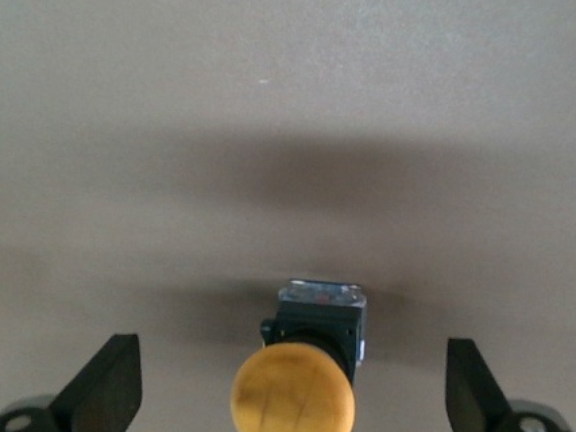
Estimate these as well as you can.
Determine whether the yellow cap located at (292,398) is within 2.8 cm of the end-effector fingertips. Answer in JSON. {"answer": true}
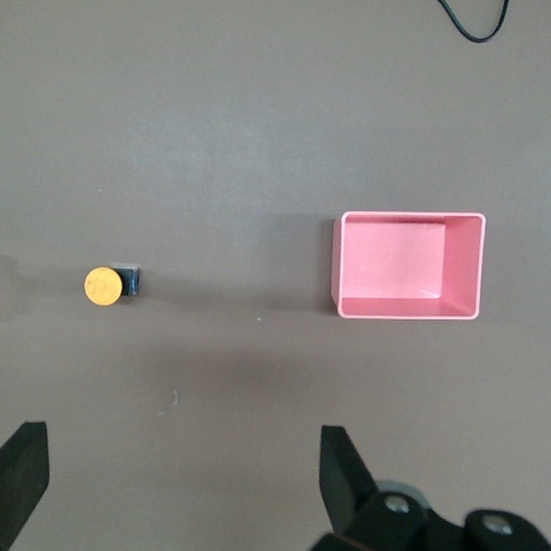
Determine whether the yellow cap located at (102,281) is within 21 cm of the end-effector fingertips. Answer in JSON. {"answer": false}
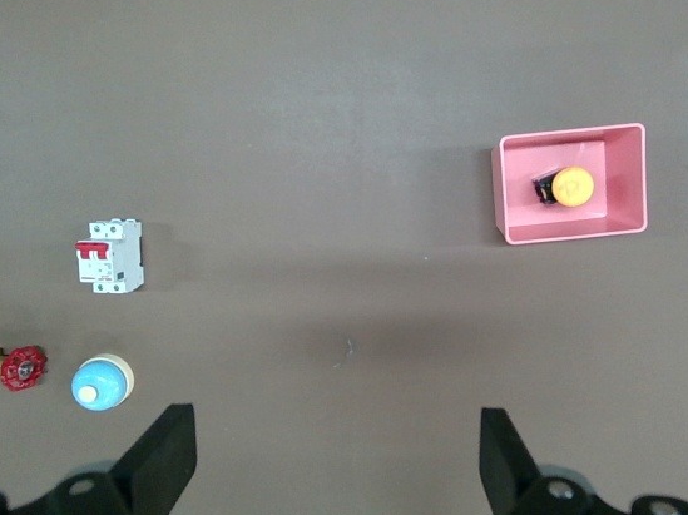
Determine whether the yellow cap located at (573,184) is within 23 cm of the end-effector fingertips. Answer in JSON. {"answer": false}
